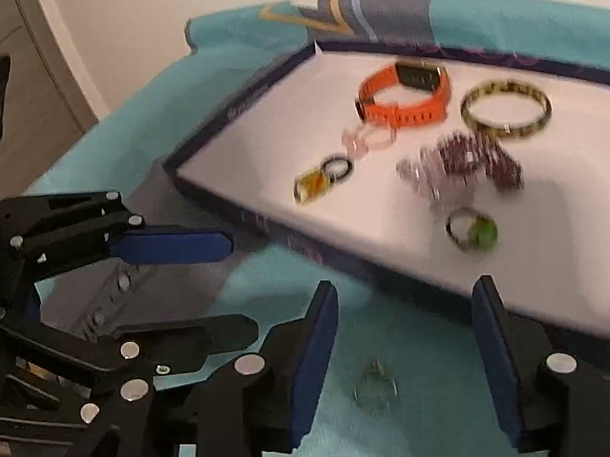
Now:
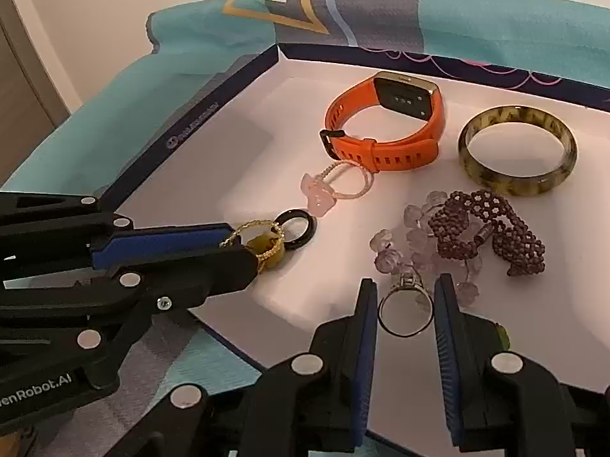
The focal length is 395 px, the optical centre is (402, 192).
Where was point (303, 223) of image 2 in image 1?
[343, 164]
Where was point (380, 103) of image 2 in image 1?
[399, 82]
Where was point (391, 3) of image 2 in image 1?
[407, 7]
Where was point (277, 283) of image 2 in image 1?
[324, 204]
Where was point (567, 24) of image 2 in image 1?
[548, 18]
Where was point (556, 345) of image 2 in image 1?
[534, 234]
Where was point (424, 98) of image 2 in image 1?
[433, 76]
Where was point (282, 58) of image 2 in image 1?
[318, 51]
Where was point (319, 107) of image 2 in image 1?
[352, 85]
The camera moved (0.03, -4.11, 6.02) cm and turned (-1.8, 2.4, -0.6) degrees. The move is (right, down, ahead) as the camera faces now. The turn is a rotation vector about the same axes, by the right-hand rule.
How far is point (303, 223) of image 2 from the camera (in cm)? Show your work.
Match in image 1: (343, 164)
Lens distortion: small
Without the rotation = (343, 164) rotated by (1.8, -2.4, 0.6) degrees = (326, 151)
Shift in y = 151 − 223 = -72 px
Pixels from centre = 151 − 192 = -41 px
Depth = (focal length × move down − pixels from centre × move ahead) / shift = (395 × (-4.11) − (-41) × 6.02) / (-72) = (-1623.45 − (-246.82)) / (-72) = -1376.63 / (-72) = 19.1 cm
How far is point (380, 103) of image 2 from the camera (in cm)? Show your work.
Match in image 1: (399, 82)
Lens distortion: small
Without the rotation = (399, 82) rotated by (1.8, -2.4, 0.6) degrees = (384, 68)
Shift in y = 68 − 103 = -35 px
Pixels from centre = 68 − 192 = -124 px
Depth = (focal length × move down − pixels from centre × move ahead) / shift = (395 × (-4.11) − (-124) × 6.02) / (-35) = (-1623.45 − (-746.48)) / (-35) = -876.97 / (-35) = 25.1 cm
